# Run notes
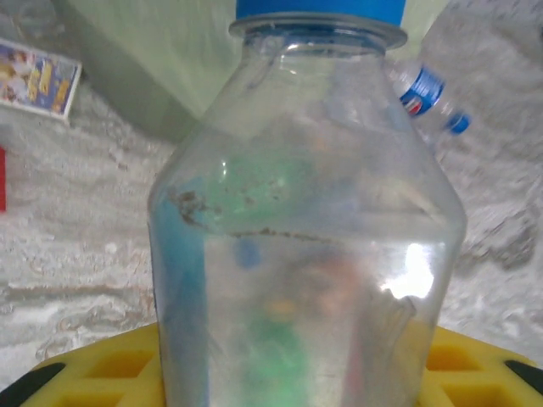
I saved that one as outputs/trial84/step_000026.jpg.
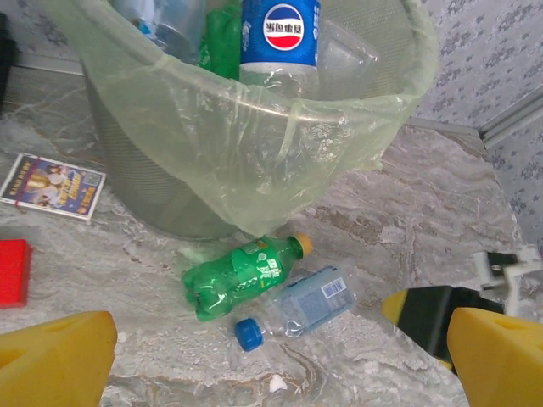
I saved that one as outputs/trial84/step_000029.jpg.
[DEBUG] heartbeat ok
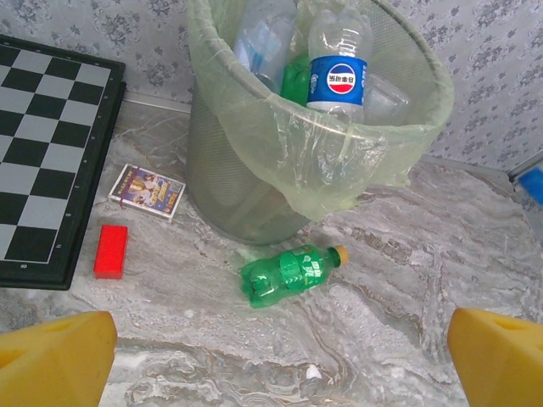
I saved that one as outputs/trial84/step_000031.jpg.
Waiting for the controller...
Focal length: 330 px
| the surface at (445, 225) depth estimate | 25.9 inches |
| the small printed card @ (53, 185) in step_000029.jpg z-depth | 14.1 inches |
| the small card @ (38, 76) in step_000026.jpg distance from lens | 12.2 inches |
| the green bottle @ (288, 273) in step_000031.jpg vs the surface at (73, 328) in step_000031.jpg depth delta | 13.9 inches |
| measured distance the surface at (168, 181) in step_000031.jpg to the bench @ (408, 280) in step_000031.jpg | 16.6 inches |
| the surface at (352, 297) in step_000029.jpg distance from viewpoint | 15.7 inches |
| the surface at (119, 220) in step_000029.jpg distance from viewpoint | 15.3 inches |
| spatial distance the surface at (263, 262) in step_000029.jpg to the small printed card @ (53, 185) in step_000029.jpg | 9.6 inches |
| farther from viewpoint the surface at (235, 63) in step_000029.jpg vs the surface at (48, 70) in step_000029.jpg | The surface at (48, 70) in step_000029.jpg |
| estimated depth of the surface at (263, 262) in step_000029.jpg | 14.5 inches |
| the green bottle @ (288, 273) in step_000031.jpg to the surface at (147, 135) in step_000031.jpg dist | 12.4 inches |
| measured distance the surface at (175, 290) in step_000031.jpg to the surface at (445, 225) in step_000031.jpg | 20.7 inches |
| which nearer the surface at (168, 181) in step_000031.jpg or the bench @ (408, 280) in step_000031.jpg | The surface at (168, 181) in step_000031.jpg |
